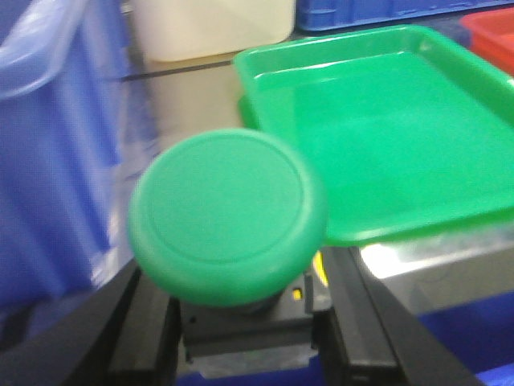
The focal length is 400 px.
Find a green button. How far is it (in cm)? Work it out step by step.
Position in the image: (227, 213)
Edges: (159, 285), (293, 150)
Apparent span = √((293 - 159)² + (285 - 150)²) = 190 px
Real span ≈ 3.6 cm
Distance = focal length · real span / apparent span = 400 · 3.6 / 190 = 7.6 cm
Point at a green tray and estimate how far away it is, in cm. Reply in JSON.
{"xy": [400, 117], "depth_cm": 40.7}
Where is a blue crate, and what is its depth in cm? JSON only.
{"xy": [316, 15], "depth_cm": 58.1}
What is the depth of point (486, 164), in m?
0.340
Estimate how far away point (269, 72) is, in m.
0.503
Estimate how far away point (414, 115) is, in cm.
40.6
